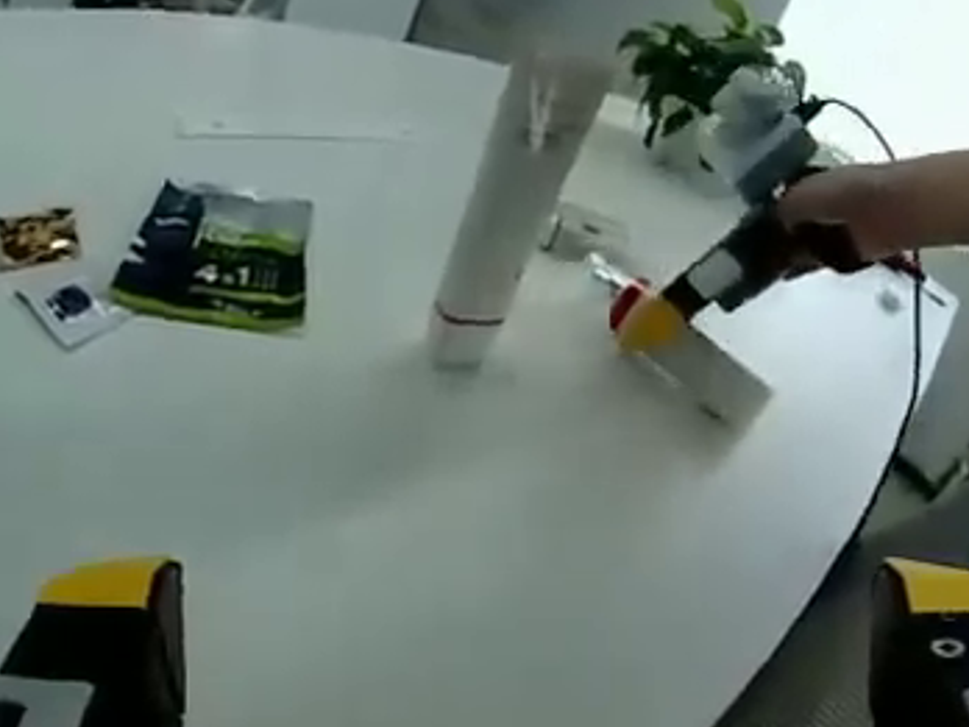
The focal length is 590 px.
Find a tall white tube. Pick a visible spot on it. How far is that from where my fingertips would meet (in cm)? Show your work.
Where the fingertips would meet: pixel (521, 534), depth: about 12.4 cm
Tall white tube: pixel (549, 110), depth: about 26.8 cm
Ahead = object depth - fingertip depth = 26.8 - 12.4 = 14.4 cm
Right of the fingertips: about 1.1 cm
Down from the fingertips: about -14.3 cm
Straight-line distance = sqrt(ahead^2 + right^2 + down^2) = sqrt(14.4^2 + 1.1^2 + (-14.3)^2) = 20.3 cm
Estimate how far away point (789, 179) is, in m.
0.34
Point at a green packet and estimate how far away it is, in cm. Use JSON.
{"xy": [215, 257], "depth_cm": 32.5}
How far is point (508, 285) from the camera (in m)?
0.32
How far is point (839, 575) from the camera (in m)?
0.31
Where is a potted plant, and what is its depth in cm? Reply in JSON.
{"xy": [683, 62], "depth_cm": 99.2}
